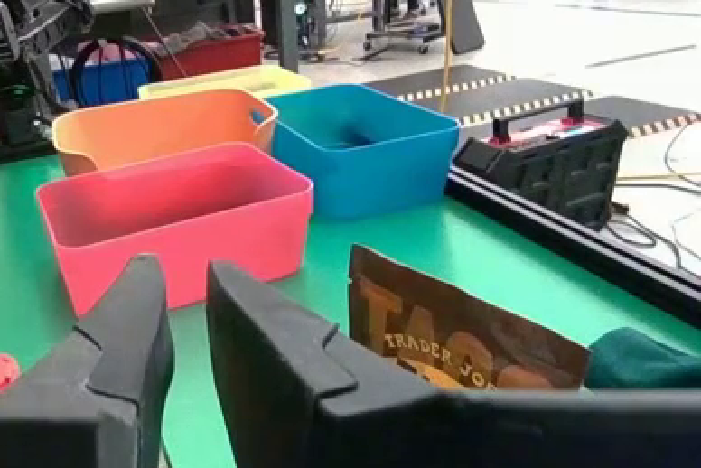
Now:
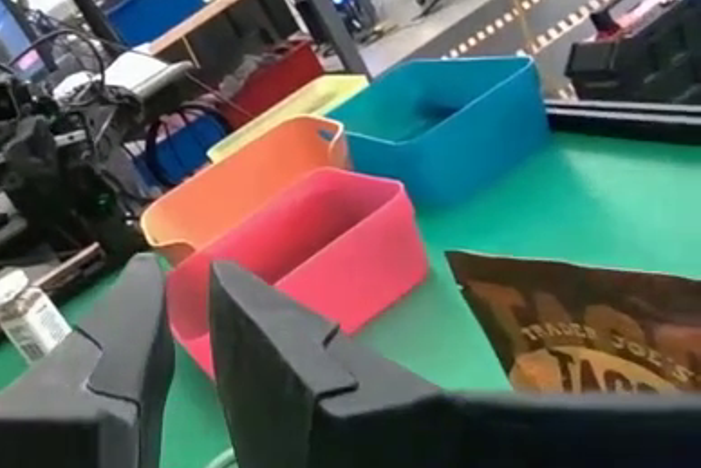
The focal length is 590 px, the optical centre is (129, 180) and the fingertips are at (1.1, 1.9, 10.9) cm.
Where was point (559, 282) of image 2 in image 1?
[444, 304]
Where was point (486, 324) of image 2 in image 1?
[355, 322]
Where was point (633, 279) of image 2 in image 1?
[513, 321]
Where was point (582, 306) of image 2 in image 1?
[451, 330]
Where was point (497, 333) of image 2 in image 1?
[362, 332]
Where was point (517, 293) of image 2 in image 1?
[400, 303]
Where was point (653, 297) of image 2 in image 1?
[519, 340]
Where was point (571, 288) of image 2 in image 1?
[452, 312]
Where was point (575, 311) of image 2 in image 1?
[442, 333]
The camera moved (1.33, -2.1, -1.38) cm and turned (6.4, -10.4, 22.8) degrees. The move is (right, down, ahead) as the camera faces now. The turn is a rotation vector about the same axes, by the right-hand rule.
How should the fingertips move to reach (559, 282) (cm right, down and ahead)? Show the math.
Match in image 1: (444, 304)
Lens distortion: small
Corrected for the turn = (444, 304) rotated by (-6.4, 10.4, -22.8) degrees = (647, 217)
Parallax in x = 647 - 559 = 88 px
Pixels from centre = 647 - 129 = 518 px
Depth = (focal length * move right - pixels from centre * move ahead) / parallax = (590 * 1.33 - 518 * (-1.38)) / 88 = (784.7 - (-714.84)) / 88 = 1499.54 / 88 = 17.0 cm
Right of the camera ~ 12.6 cm
Down from the camera ~ 3.0 cm
From the fingertips = (right, down, depth) - fingertips = (12.6, 3.0, 17.0) - (1.1, 1.9, 10.9) = (11.5, 1.1, 6.1) cm
If I closed now, would that point be between the fingertips? no
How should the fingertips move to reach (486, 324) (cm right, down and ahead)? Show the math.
Match in image 1: (355, 322)
Lens distortion: small
Corrected for the turn = (355, 322) rotated by (-6.4, 10.4, -22.8) degrees = (552, 275)
Parallax in x = 552 - 486 = 66 px
Pixels from centre = 552 - 129 = 423 px
Depth = (focal length * move right - pixels from centre * move ahead) / parallax = (590 * 1.33 - 423 * (-1.38)) / 66 = (784.7 - (-583.74)) / 66 = 1368.44 / 66 = 20.7 cm
Right of the camera ~ 12.7 cm
Down from the camera ~ 5.1 cm
From the fingertips = (right, down, depth) - fingertips = (12.7, 5.1, 20.7) - (1.1, 1.9, 10.9) = (11.6, 3.2, 9.8) cm
If I closed now, would that point be between the fingertips? no
